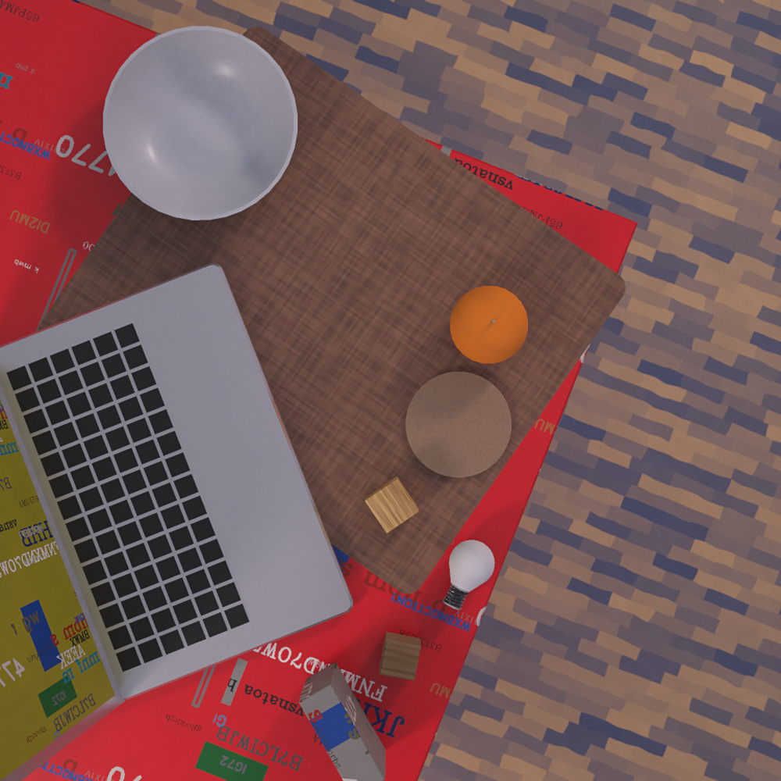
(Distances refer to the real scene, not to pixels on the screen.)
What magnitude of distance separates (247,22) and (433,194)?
3.326 ft

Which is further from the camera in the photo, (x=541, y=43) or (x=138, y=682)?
(x=541, y=43)

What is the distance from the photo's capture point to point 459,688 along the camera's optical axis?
1.721 metres

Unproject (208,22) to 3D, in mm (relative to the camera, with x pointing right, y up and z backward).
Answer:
(-304, 613, -1739)

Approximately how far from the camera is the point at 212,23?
1739mm

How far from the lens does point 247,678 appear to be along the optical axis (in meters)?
0.866

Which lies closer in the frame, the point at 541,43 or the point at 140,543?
the point at 140,543

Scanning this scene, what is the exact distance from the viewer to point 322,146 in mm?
873

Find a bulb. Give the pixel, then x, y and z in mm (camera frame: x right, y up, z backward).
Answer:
[468, 570], at (62, -143, -832)

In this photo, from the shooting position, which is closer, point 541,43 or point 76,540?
point 76,540

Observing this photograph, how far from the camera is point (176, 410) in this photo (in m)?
0.858

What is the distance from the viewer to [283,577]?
85.5cm

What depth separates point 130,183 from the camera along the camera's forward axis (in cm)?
83.0

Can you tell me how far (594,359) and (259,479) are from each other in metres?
0.988

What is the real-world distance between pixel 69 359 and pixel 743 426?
3.998ft

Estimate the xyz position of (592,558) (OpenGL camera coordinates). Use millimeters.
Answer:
(333, -278, -1725)

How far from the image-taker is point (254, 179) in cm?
85.9

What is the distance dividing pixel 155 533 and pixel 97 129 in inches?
13.41
